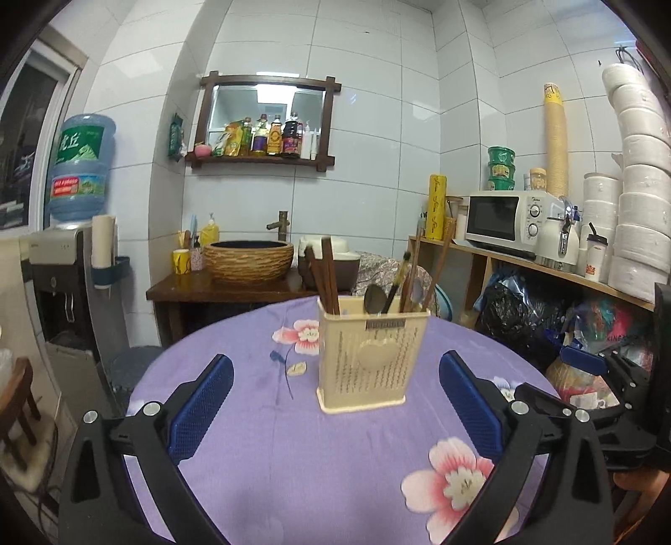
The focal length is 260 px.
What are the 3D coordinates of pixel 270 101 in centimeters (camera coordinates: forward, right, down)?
(109.1, -35.1, -95.6)

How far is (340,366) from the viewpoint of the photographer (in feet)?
1.018

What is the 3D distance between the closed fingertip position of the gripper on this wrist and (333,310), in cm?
15.9

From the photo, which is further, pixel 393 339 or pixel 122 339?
pixel 122 339

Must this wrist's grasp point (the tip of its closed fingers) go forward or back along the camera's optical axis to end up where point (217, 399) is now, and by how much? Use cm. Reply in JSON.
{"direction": "back", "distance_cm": 3.9}

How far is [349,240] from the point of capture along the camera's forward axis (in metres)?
1.388

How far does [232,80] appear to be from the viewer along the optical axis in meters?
0.960

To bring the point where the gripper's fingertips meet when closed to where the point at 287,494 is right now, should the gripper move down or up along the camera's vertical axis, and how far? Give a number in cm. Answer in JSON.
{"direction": "down", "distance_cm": 18.2}

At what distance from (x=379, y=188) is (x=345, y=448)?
1.327 m

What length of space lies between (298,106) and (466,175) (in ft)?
3.226

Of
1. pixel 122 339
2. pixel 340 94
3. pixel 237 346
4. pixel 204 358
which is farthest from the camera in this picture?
pixel 340 94

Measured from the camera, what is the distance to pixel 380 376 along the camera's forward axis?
1.082 ft

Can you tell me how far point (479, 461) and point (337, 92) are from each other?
1.588 meters

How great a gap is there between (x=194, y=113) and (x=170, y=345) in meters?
1.161

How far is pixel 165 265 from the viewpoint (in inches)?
37.13

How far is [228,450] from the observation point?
236 mm

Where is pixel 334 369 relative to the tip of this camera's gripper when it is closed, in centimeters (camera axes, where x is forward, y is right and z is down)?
(18.1, -0.2, 7.6)

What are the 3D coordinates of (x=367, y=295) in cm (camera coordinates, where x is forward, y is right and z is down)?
(35.6, 4.3, 2.0)

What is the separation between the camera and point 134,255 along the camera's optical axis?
0.758 meters

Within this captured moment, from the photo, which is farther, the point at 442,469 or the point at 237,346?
the point at 237,346

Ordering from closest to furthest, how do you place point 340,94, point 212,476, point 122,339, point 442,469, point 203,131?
point 212,476
point 442,469
point 122,339
point 203,131
point 340,94

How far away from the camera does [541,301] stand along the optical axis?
674mm

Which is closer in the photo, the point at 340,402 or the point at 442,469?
the point at 442,469

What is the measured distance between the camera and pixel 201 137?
3.365ft

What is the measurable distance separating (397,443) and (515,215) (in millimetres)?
936

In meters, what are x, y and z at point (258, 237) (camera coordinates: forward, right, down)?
(1.259, -0.397, -0.225)

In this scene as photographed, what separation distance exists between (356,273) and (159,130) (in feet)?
3.169
